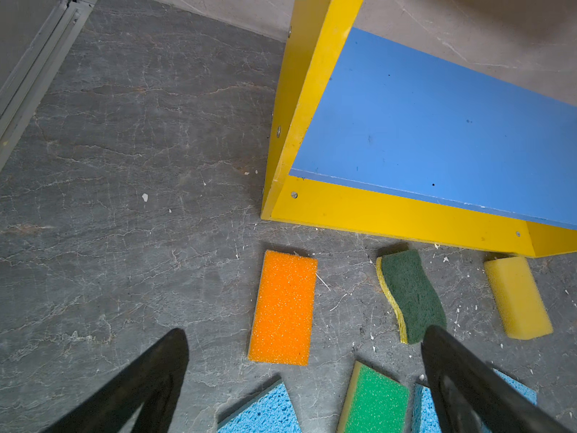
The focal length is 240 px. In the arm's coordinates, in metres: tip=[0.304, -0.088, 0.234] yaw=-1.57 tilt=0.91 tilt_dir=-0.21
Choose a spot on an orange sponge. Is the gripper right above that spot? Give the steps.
Orange sponge: pixel (281, 332)
Where the gripper would land: (258, 328)
Offset right in the image ≈ 0.026 m
Offset up in the image ≈ -0.004 m
Image right, in the arm's axes = (cos(yaw), sin(yaw)) = (cos(-1.57), sin(-1.57)) = (0.001, -1.000)
Image up, in the arm's axes = (-sin(yaw), cos(yaw)) = (1.000, 0.001)
Move = offset right × image right + offset up × image up = 0.026 × (0.001, -1.000) + (-0.004) × (1.000, 0.001) = (-0.004, -0.026) m
New position = tip + move = (0.304, -0.088) + (-0.004, -0.026) = (0.300, -0.114) m
Length of the move = √((-0.004)² + (-0.026)²) = 0.026 m
Lined up (within 0.02 m)? 0.026 ≥ 0.02, so no
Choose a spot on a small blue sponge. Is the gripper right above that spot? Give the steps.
Small blue sponge: pixel (267, 415)
Where the gripper would land: (258, 328)
Offset right in the image ≈ 0.016 m
Offset up in the image ≈ -0.078 m
Image right, in the arm's axes = (cos(yaw), sin(yaw)) = (cos(-1.57), sin(-1.57)) = (0.001, -1.000)
Image up, in the arm's axes = (-sin(yaw), cos(yaw)) = (1.000, 0.001)
Move = offset right × image right + offset up × image up = 0.016 × (0.001, -1.000) + (-0.078) × (1.000, 0.001) = (-0.078, -0.016) m
New position = tip + move = (0.304, -0.088) + (-0.078, -0.016) = (0.226, -0.104) m
Length of the move = √((-0.078)² + (-0.016)²) = 0.080 m
Lined up (within 0.02 m)? 0.080 ≥ 0.02, so no
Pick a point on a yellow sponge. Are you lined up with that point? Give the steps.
Yellow sponge: pixel (512, 281)
Where the gripper would land: (258, 328)
Offset right in the image ≈ 0.394 m
Offset up in the image ≈ 0.061 m
Image right, in the arm's axes = (cos(yaw), sin(yaw)) = (cos(-1.57), sin(-1.57)) = (0.001, -1.000)
Image up, in the arm's axes = (-sin(yaw), cos(yaw)) = (1.000, 0.001)
Move = offset right × image right + offset up × image up = 0.394 × (0.001, -1.000) + 0.061 × (1.000, 0.001) = (0.061, -0.394) m
New position = tip + move = (0.304, -0.088) + (0.061, -0.394) = (0.365, -0.482) m
Length of the move = √(0.061² + (-0.394)²) = 0.399 m
Lined up (within 0.02 m)? 0.399 ≥ 0.02, so no
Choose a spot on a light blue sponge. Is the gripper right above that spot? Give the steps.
Light blue sponge: pixel (420, 412)
Where the gripper would land: (258, 328)
Offset right in the image ≈ 0.204 m
Offset up in the image ≈ -0.088 m
Image right, in the arm's axes = (cos(yaw), sin(yaw)) = (cos(-1.57), sin(-1.57)) = (0.001, -1.000)
Image up, in the arm's axes = (-sin(yaw), cos(yaw)) = (1.000, 0.001)
Move = offset right × image right + offset up × image up = 0.204 × (0.001, -1.000) + (-0.088) × (1.000, 0.001) = (-0.088, -0.204) m
New position = tip + move = (0.304, -0.088) + (-0.088, -0.204) = (0.216, -0.292) m
Length of the move = √((-0.088)² + (-0.204)²) = 0.222 m
Lined up (within 0.02 m)? 0.222 ≥ 0.02, so no
